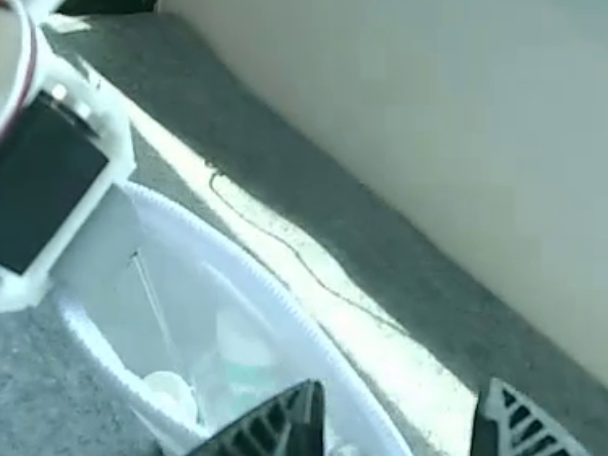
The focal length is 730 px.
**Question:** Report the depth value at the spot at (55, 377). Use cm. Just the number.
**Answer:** 39.6

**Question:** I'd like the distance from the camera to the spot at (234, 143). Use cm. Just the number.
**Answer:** 62.9

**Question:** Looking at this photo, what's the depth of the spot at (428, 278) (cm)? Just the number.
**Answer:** 55.1

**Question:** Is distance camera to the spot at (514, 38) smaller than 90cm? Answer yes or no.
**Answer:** yes

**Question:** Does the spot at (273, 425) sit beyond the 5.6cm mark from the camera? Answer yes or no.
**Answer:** yes

